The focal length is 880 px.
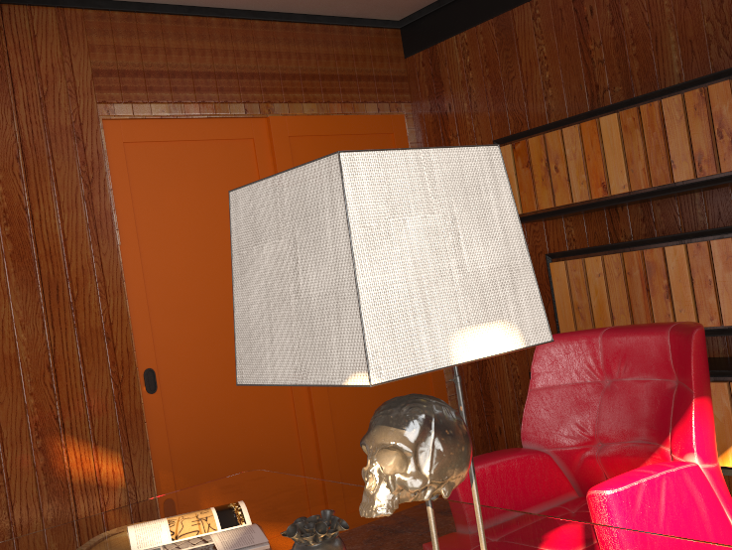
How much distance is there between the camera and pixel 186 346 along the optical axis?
3933 mm

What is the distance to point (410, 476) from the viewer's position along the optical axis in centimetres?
116

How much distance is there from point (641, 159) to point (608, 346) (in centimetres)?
101

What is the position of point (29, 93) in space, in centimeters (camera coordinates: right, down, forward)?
(-137, -74, 356)

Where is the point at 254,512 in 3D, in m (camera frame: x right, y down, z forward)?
(-0.30, 0.64, 2.38)

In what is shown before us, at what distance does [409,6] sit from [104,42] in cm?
161

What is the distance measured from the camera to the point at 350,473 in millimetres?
4364

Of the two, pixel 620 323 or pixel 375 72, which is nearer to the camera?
pixel 620 323

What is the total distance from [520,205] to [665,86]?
30.0 inches

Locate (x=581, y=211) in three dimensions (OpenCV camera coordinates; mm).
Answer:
(905, -265, 3706)

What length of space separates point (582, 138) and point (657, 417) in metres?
1.40

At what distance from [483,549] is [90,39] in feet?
10.3

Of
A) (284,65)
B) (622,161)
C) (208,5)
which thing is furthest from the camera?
(284,65)

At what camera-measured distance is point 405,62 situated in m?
4.81

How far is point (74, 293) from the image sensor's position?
11.8 ft

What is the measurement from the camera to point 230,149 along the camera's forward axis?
13.7 feet

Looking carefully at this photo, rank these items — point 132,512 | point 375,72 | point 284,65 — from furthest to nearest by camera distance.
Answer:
point 375,72 → point 284,65 → point 132,512

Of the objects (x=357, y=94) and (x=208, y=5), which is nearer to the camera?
(x=208, y=5)

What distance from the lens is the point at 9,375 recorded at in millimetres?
3410

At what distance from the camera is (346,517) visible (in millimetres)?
2189

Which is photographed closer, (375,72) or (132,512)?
(132,512)

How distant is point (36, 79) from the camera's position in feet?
11.8

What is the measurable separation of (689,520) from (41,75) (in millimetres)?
2933
